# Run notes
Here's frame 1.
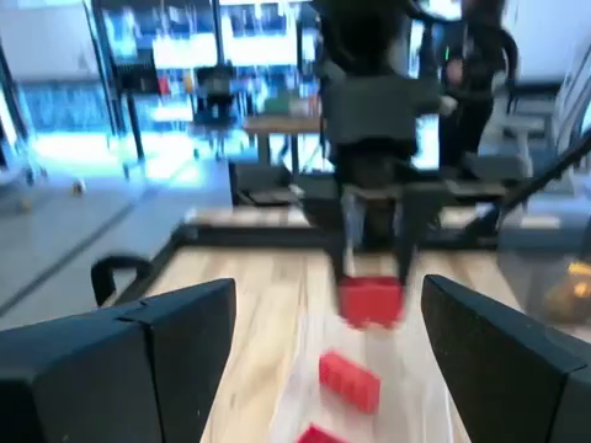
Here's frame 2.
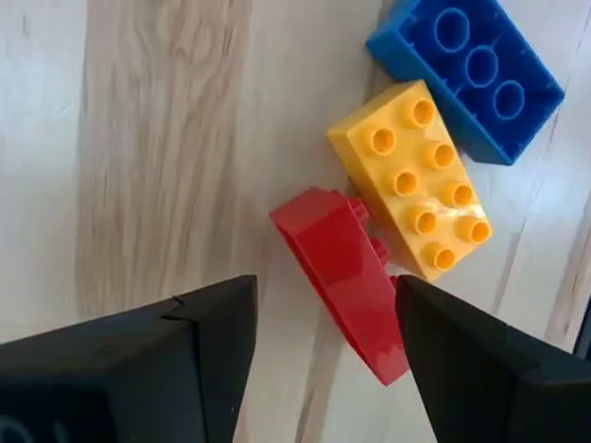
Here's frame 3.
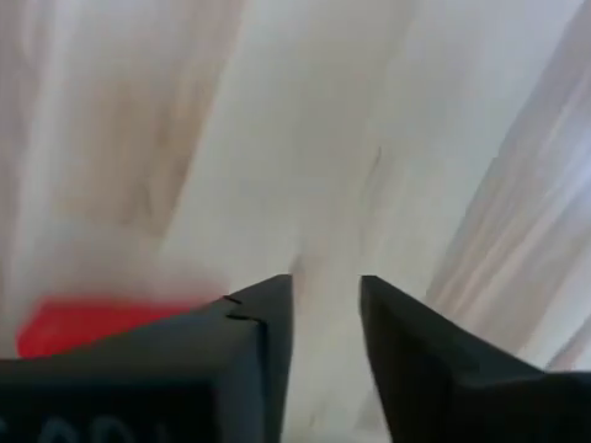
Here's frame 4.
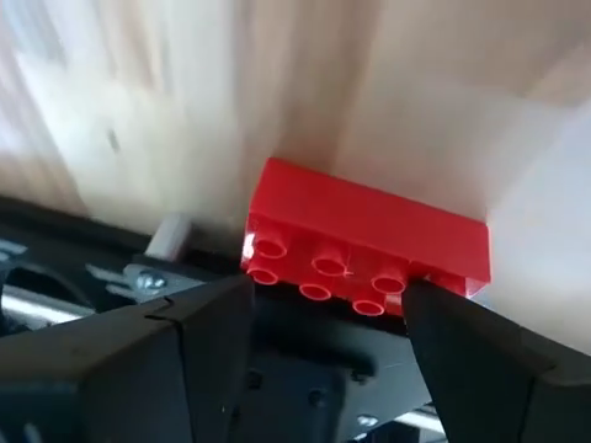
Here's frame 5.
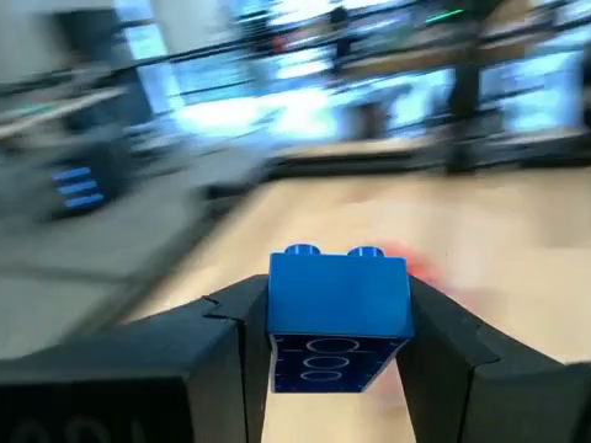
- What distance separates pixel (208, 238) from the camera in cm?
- The camera is 65 cm from pixel (208, 238).
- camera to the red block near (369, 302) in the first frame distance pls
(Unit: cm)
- 25 cm.
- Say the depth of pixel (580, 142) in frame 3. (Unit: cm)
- Its depth is about 14 cm.
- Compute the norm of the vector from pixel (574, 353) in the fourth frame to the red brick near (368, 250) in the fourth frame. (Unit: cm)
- The distance is about 4 cm.
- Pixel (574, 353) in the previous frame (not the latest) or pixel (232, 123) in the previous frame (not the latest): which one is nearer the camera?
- Pixel (574, 353) in the previous frame (not the latest) is the nearer one.
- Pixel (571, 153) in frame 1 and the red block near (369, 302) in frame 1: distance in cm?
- Roughly 54 cm.
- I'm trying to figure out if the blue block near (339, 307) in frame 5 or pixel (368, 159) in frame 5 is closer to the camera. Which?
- The blue block near (339, 307) in frame 5 is nearer.
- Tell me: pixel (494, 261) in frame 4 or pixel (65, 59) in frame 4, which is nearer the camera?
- That would be pixel (65, 59) in frame 4.
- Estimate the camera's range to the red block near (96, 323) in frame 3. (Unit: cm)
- The depth is 14 cm.
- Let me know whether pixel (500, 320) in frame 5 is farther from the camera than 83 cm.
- no
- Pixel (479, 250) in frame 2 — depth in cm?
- Somewhere near 17 cm.
